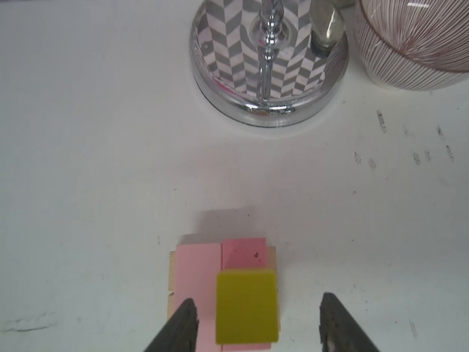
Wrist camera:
which direction does the striped bowl at (436, 29) need to be dragged to reach the yellow cube at (245, 286), right or left? Answer in JSON. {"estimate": "left"}
Getting the pink bar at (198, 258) to the striped bowl at (436, 29) means moving it which way on screen, right or left? Answer in JSON. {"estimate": "right"}
Would the yellow cube at (245, 286) turn out narrow enough for fingers spreading to 5.2 centimeters? Answer in JSON. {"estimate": true}
Benchmarked against the striped bowl at (436, 29), is the yellow cube at (245, 286) farther or closer from the viewer's standpoint? Answer in JSON. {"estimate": "closer"}
